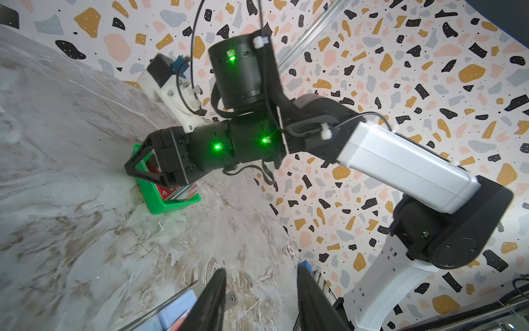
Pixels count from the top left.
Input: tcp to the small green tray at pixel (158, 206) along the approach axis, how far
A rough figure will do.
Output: The small green tray at pixel (158, 206) is 0.20 m ahead.
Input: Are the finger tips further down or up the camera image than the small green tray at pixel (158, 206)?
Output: The finger tips are further down in the camera image.
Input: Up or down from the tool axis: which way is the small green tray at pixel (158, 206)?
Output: In the gripper's own frame, pointing straight at the small green tray at pixel (158, 206) requires the gripper to move down.
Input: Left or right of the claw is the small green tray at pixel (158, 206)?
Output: Looks like left.
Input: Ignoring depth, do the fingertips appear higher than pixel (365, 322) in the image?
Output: Yes.
